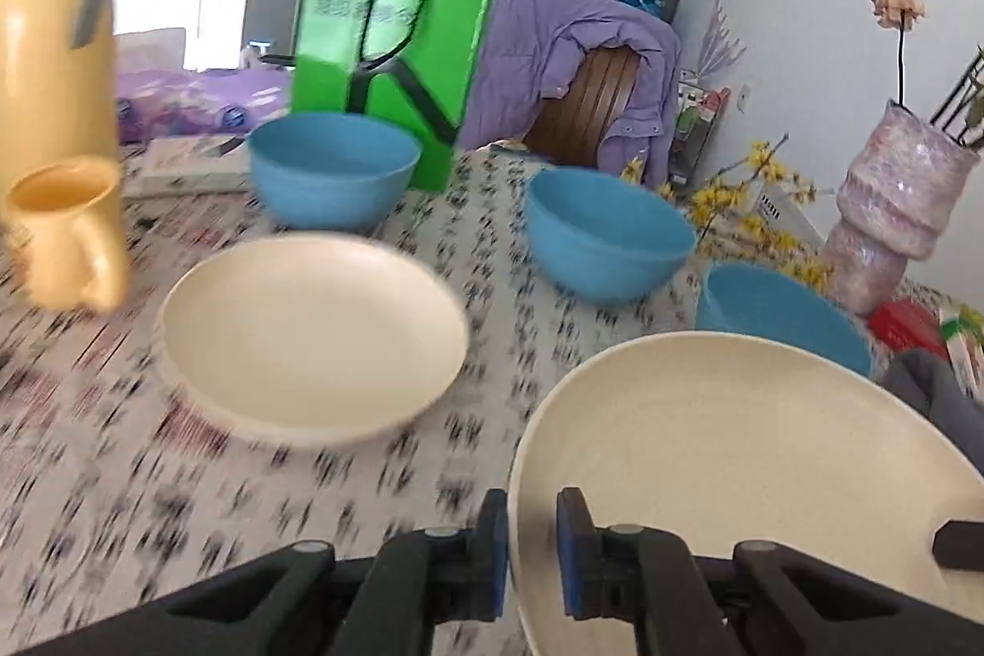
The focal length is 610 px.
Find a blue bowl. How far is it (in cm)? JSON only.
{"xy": [599, 252], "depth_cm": 42.9}
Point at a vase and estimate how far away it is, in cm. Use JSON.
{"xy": [901, 189], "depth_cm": 54.1}
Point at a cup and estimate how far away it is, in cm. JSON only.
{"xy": [75, 252], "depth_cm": 30.6}
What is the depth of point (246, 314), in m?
0.378
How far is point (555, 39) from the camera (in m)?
1.079
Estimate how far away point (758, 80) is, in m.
1.721
